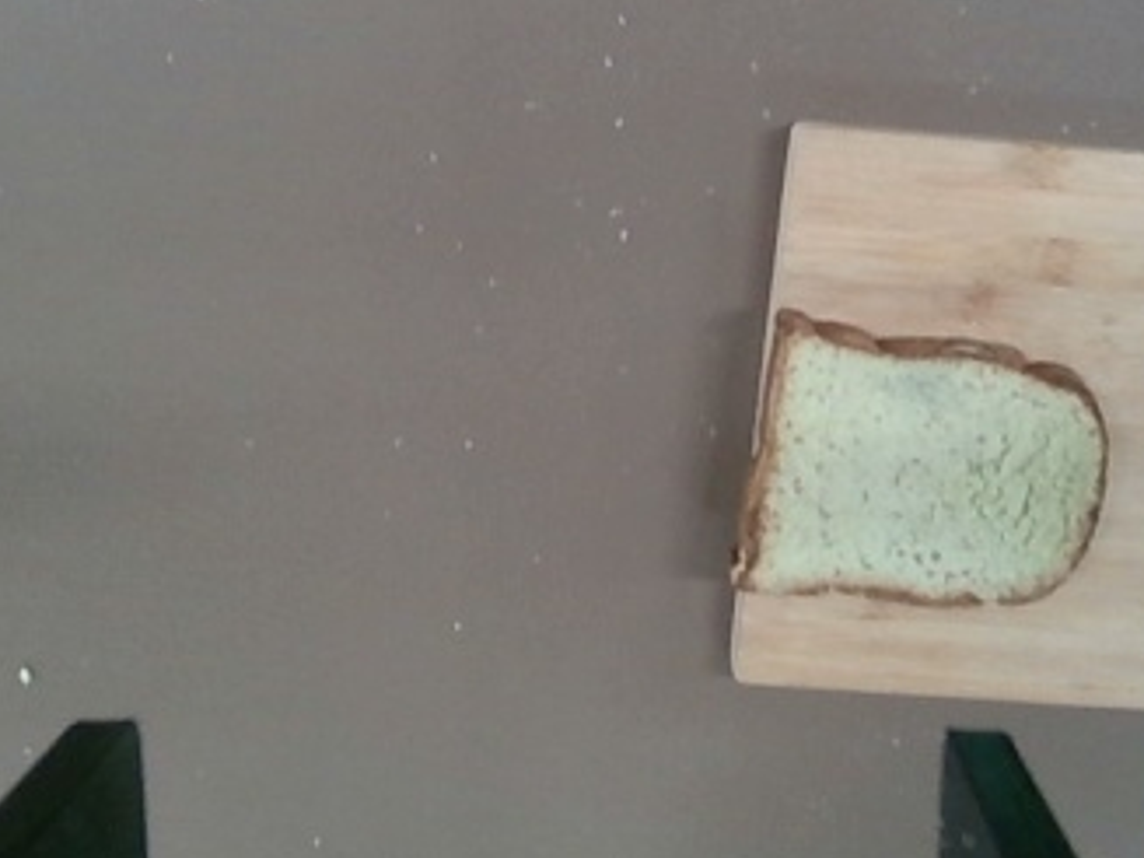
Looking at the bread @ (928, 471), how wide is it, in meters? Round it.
0.14 meters.
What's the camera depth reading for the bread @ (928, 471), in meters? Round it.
0.54 meters.
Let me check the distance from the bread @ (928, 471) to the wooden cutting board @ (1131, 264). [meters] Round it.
0.11 meters.
